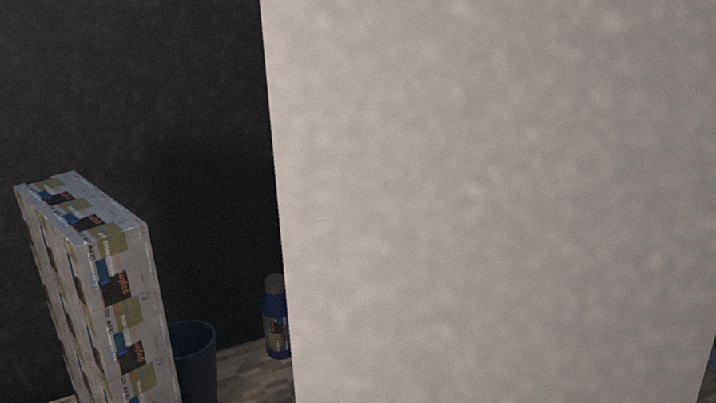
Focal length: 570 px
**Question:** How far is pixel 267,268 from me, looking through this camera (millimeters)? Number only.
**Answer:** 1121

**Question:** the depth at the bottle at 276,317 (millimeters)? Number only.
**Answer:** 743

**Question:** Tell me the distance from the viewpoint to pixel 623,277. Use millimeters. Number only.
**Answer:** 338

**Question:** Please tell me the depth of pixel 450,105 as seen from the camera. Use millimeters. Number only.
**Answer:** 278

**Question:** I'd like to know the distance between pixel 694,193 and the bottle at 276,317. Use millimeters. Number only.
**Answer:** 537

**Question:** Pick the farther one: pixel 344,276 or pixel 158,27.
**Answer:** pixel 158,27

**Question:** As seen in the photo, which lies farther from the camera: pixel 387,131 or pixel 694,193?
**Answer:** pixel 694,193

**Question:** Report the point-to-point distance between pixel 158,27 and pixel 623,277. Use millimeters. Number only.
**Answer:** 776

